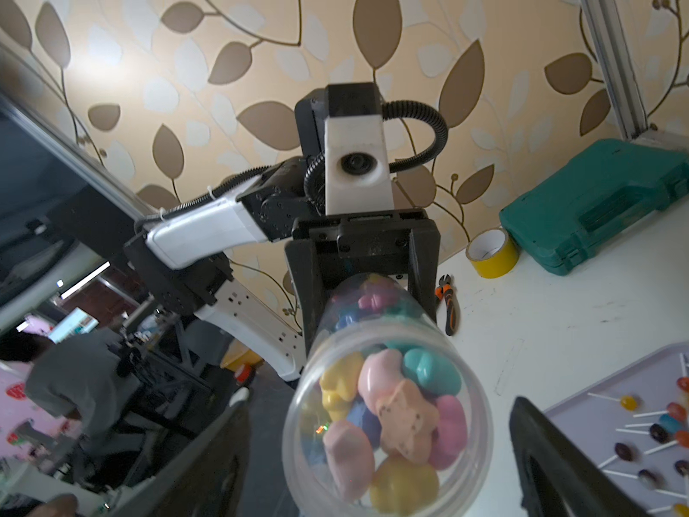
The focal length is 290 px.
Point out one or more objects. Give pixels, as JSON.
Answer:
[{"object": "jar", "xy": [388, 428]}]

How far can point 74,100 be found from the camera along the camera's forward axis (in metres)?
0.69

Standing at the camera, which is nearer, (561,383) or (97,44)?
(561,383)

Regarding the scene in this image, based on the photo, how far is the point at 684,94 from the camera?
41.3 centimetres

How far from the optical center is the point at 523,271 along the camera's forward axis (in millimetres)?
505

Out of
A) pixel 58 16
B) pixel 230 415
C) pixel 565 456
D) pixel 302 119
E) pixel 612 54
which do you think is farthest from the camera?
pixel 58 16

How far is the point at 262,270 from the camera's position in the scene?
0.88m

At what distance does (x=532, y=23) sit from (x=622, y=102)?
24.6 centimetres

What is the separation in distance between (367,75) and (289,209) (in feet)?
1.39

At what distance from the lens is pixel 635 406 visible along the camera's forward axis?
28.4 cm

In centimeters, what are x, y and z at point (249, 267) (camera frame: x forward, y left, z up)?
(87.4, 26.8, -2.2)

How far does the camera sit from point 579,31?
1.642ft

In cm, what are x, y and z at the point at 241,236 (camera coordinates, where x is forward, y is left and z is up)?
(35.8, 12.0, 2.5)

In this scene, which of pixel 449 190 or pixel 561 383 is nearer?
pixel 561 383

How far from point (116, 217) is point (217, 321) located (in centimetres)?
59.2

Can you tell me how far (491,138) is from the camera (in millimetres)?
609

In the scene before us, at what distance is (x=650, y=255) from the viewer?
14.38 inches

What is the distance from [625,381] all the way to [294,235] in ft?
1.30
